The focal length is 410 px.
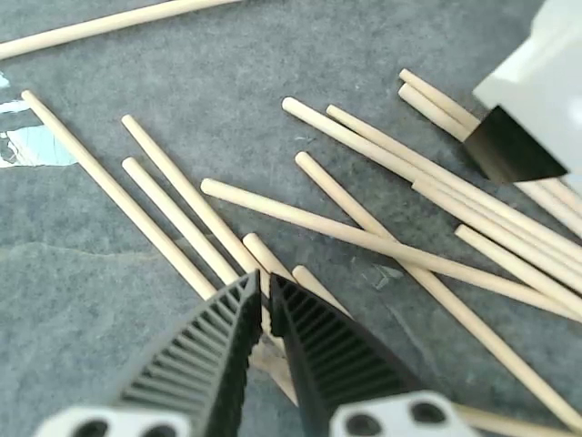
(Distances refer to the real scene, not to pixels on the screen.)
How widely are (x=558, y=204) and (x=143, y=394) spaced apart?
5.99 inches

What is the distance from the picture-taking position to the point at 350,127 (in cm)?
16.2

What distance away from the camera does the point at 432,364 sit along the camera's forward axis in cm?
14.0

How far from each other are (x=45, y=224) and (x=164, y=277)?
5.0 centimetres

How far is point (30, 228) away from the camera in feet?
0.51

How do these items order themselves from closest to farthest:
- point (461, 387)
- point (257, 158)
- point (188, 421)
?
1. point (188, 421)
2. point (461, 387)
3. point (257, 158)

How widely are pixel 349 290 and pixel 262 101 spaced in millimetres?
83

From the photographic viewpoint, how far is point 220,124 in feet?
0.54

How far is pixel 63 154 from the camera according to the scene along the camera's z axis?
0.16 m

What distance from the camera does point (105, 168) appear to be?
0.16 metres

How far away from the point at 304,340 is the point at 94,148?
12.0 centimetres

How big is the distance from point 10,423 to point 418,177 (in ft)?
0.55

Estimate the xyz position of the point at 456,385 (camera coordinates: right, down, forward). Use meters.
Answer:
(0.056, 0.056, 0.138)

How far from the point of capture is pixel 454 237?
15.2 centimetres

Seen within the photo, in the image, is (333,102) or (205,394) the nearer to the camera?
(205,394)

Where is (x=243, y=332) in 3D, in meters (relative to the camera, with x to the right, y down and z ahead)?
(-0.011, 0.027, 0.099)

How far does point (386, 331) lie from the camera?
14.3 centimetres

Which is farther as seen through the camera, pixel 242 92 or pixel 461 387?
pixel 242 92

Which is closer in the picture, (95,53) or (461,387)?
(461,387)

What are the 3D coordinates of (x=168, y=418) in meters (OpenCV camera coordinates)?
(-0.019, 0.032, 0.066)

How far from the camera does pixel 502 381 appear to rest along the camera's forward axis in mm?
138

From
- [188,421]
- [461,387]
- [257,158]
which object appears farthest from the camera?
[257,158]

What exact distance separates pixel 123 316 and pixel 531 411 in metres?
0.14
